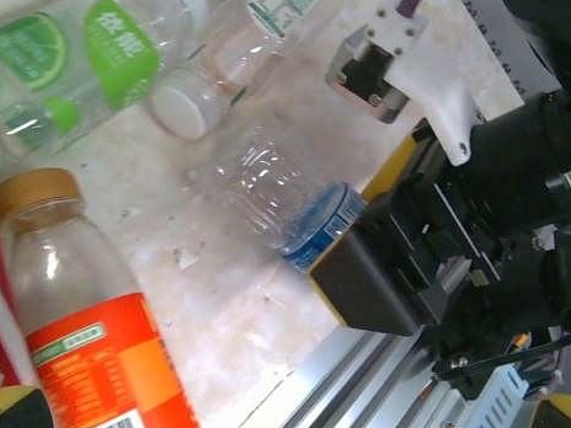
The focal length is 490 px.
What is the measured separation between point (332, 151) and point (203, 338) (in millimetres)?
182

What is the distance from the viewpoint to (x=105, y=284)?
222mm

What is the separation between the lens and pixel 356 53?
219 millimetres

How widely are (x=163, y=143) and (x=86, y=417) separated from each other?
175mm

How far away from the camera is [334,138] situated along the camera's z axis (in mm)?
395

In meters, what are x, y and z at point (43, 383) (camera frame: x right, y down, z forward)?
(-0.104, 0.073, 0.204)

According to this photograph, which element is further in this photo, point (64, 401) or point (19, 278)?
point (19, 278)

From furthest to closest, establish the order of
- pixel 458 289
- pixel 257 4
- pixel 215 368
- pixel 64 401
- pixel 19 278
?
pixel 458 289 → pixel 257 4 → pixel 215 368 → pixel 19 278 → pixel 64 401

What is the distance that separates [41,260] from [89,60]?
0.101 m

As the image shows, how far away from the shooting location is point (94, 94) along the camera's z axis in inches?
9.63

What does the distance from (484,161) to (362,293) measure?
0.264 ft

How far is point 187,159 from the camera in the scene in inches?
12.62

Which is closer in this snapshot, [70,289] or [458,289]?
[70,289]

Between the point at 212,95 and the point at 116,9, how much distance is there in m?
0.067

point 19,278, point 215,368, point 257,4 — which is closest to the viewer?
point 19,278

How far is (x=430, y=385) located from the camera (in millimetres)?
373

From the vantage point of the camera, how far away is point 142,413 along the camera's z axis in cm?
20.2

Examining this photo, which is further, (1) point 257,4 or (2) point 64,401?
(1) point 257,4

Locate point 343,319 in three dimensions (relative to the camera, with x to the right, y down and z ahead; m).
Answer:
(0.029, 0.053, 0.240)

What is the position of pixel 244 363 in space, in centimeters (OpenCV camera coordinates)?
(-2.6, 9.3, 29.9)

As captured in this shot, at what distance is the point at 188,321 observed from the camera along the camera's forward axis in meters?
0.288

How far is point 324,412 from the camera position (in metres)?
0.317

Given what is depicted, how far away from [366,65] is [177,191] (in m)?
0.148
